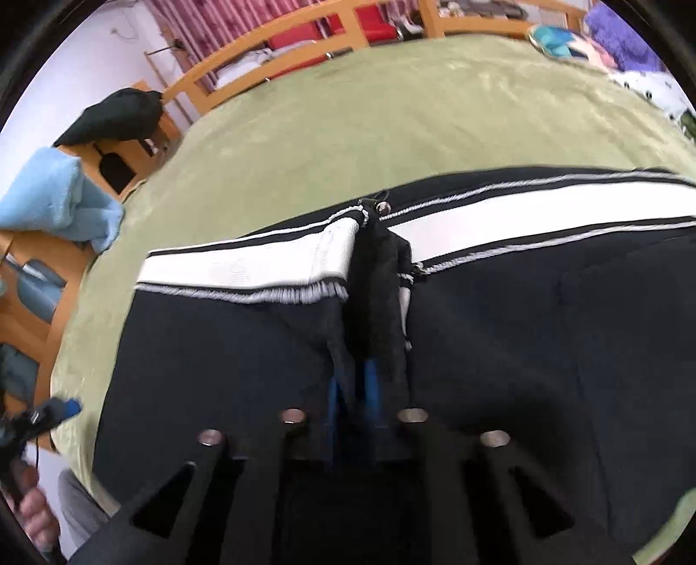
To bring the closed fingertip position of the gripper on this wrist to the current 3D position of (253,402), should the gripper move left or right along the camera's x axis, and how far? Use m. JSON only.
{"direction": "left", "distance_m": 0.059}

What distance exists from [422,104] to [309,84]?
0.433m

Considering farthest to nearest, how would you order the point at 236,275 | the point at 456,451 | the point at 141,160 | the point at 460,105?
the point at 141,160
the point at 460,105
the point at 236,275
the point at 456,451

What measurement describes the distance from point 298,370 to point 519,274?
128mm

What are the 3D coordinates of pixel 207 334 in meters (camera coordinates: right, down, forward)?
(-0.107, 0.028, 0.175)

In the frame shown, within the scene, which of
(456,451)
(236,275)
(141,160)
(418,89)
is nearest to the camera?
(456,451)

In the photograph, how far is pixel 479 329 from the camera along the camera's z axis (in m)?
0.116

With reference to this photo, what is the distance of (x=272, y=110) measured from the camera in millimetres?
511

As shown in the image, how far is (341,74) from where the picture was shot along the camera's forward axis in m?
0.522

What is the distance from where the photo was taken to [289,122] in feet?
1.360

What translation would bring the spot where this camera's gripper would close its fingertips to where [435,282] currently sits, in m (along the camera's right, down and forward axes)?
(0.044, -0.044, 0.013)

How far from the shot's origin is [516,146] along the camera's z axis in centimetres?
20.6

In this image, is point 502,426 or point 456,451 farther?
point 502,426

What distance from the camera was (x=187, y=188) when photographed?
42.7 centimetres

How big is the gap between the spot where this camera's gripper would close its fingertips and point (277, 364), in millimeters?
48

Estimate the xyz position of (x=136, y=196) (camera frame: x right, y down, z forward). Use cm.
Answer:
(-76.2, -35.1, 66.1)

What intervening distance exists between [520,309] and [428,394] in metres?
0.060

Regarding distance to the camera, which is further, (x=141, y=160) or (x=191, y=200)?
(x=141, y=160)

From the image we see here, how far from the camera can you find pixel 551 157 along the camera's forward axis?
0.185 meters

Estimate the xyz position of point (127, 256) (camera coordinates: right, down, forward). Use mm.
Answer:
(-458, -80, 395)

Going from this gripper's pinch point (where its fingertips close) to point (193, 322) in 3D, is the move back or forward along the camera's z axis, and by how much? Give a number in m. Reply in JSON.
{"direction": "forward", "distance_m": 0.056}

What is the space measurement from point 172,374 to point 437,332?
0.193 m

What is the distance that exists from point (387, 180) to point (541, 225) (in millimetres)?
144

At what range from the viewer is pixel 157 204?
0.470m

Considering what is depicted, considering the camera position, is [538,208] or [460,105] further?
[460,105]

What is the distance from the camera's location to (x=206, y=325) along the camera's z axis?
0.179 meters
